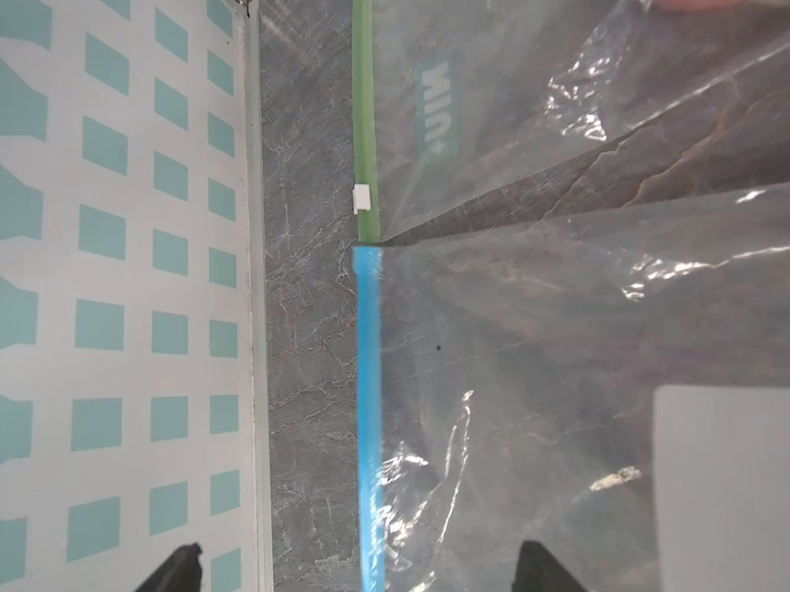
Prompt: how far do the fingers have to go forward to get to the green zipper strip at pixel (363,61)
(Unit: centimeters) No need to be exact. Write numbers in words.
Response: Twenty-four centimetres.

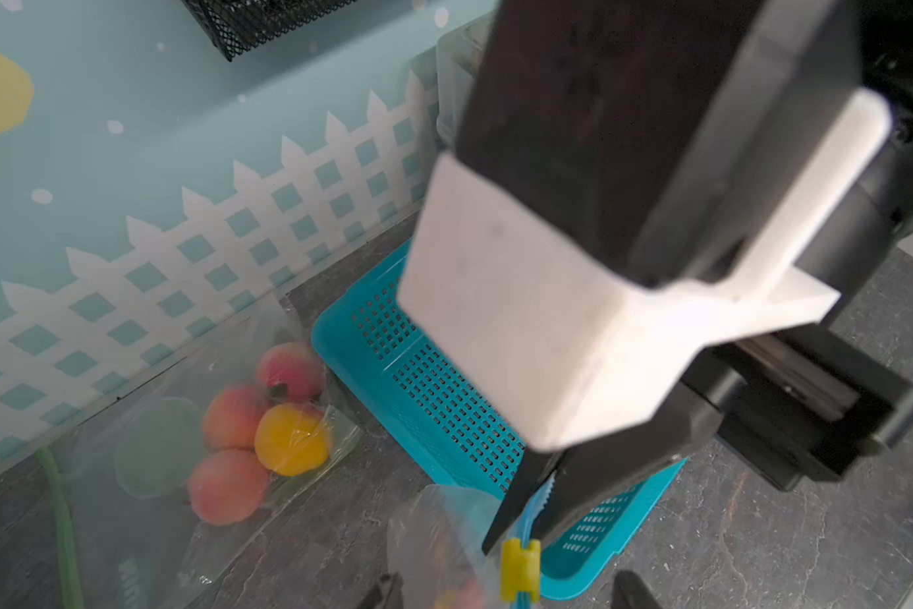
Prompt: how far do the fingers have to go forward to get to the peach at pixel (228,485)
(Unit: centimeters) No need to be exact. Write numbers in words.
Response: Twenty-seven centimetres.

